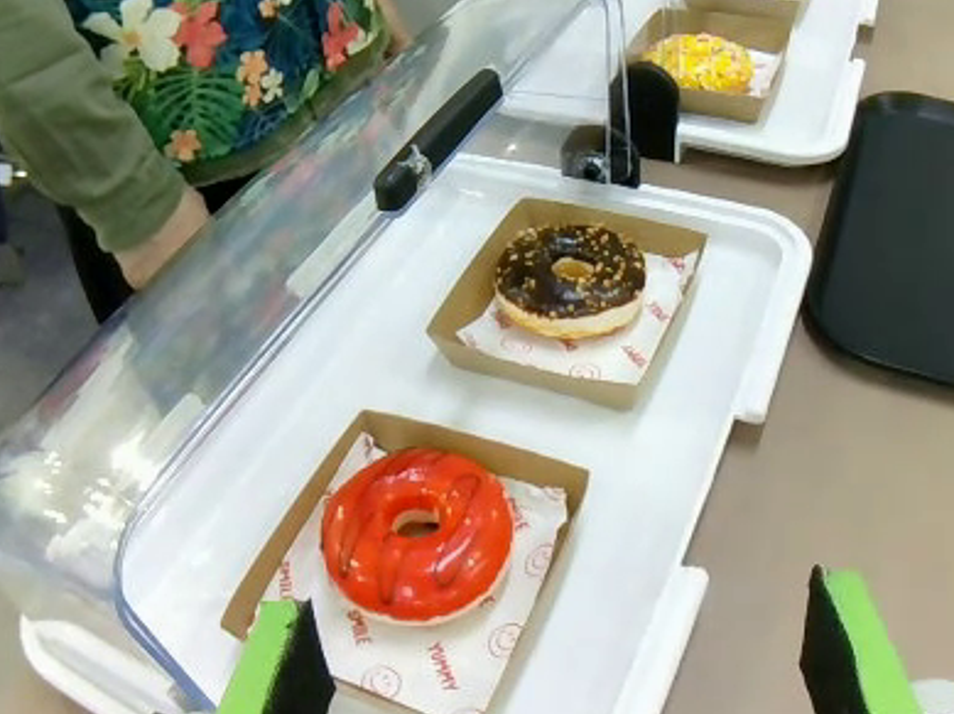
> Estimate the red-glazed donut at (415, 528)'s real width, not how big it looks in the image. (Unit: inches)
Approx. 3.7 inches.
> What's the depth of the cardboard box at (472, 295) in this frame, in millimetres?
Approx. 546 millimetres.
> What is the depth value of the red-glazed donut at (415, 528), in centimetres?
Approx. 43.0 centimetres.
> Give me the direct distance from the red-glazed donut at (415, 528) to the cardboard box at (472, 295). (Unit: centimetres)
Approx. 16.9 centimetres.
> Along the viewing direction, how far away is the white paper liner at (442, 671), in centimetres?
Approx. 39.2 centimetres.
